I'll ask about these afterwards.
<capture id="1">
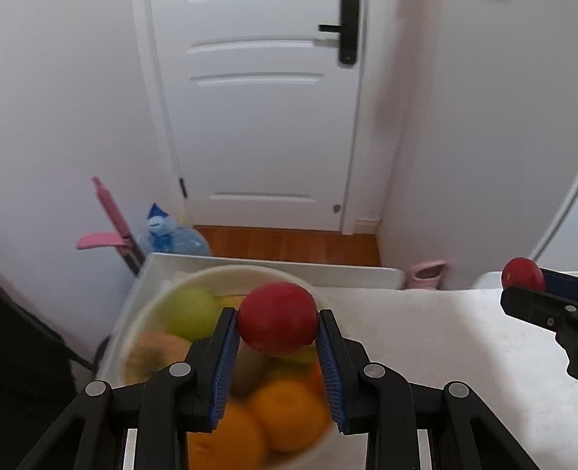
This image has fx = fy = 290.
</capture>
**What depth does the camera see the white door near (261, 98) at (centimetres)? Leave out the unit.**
96.4

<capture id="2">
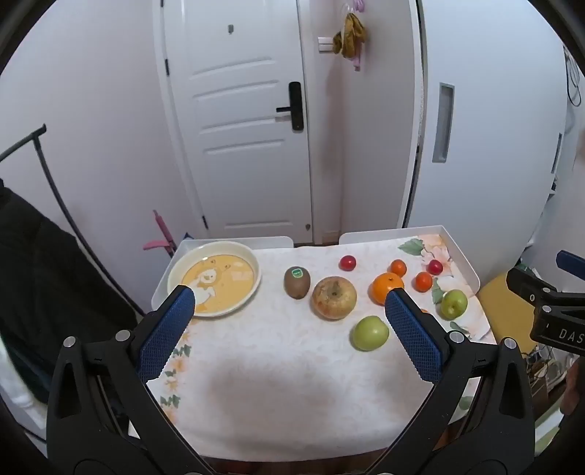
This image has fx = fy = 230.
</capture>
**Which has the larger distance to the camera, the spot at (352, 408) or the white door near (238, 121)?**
white door near (238, 121)

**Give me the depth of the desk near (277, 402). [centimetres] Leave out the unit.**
24.2

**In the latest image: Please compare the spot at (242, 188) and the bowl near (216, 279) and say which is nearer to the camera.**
bowl near (216, 279)

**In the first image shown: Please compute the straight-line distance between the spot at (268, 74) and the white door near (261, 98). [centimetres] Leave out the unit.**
9.8

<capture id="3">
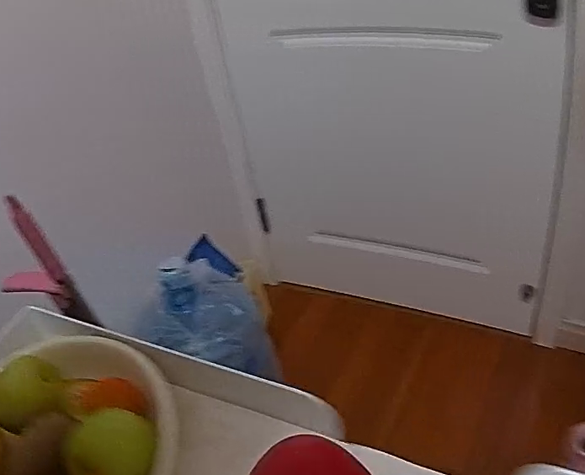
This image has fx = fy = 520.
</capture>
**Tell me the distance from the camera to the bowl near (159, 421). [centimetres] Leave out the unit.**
26.9

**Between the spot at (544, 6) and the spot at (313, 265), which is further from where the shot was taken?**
spot at (313, 265)

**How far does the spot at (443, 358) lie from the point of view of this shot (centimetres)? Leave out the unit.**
122.5

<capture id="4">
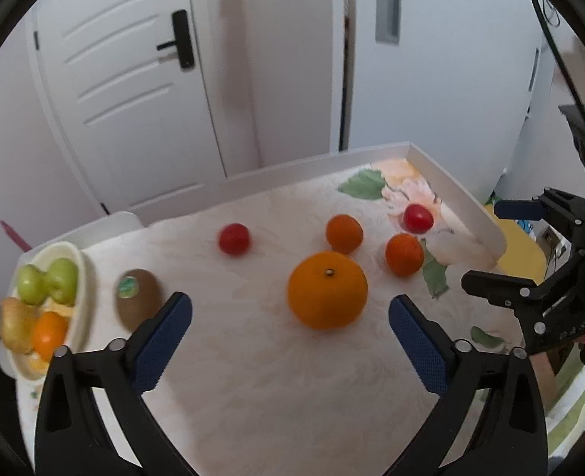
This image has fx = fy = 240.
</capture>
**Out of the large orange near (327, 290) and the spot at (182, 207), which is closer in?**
large orange near (327, 290)

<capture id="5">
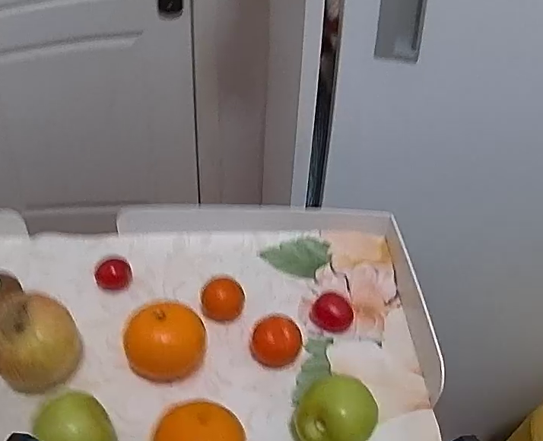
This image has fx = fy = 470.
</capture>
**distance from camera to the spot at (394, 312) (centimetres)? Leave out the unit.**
38.9

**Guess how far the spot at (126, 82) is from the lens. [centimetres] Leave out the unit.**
120.8

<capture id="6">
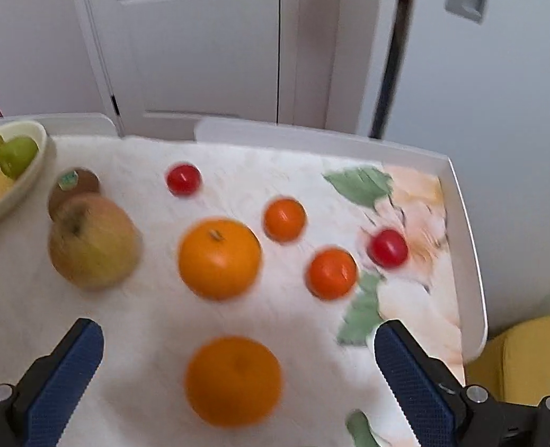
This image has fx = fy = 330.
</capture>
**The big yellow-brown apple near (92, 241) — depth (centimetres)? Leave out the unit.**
19.4

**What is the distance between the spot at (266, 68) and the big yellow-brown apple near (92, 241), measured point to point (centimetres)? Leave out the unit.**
108.8

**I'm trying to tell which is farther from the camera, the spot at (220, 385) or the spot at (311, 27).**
spot at (311, 27)

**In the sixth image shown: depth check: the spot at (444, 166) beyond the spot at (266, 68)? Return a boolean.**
False

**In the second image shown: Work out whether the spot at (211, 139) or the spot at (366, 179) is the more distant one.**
spot at (211, 139)

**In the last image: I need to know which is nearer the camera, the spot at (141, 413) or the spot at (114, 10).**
spot at (141, 413)

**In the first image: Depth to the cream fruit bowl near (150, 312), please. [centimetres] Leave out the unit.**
23.3

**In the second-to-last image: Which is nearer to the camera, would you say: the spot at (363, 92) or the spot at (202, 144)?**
spot at (363, 92)

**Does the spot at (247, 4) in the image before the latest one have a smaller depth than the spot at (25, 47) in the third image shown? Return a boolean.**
False

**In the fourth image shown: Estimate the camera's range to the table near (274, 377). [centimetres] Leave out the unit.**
15.4

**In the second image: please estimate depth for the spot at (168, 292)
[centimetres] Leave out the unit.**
37.3

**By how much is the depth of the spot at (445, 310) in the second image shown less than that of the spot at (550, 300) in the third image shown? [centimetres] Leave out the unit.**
83.0

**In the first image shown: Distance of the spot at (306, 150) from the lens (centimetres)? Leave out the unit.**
111.2

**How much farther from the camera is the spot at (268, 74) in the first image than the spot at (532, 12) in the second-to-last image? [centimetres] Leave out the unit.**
50.0

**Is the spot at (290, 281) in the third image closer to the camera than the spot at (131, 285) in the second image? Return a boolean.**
False

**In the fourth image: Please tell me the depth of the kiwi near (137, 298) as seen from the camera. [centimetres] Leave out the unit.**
16.0

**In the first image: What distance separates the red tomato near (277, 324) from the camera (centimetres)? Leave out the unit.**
10.3

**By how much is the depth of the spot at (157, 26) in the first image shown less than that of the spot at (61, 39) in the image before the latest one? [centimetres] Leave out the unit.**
37.2

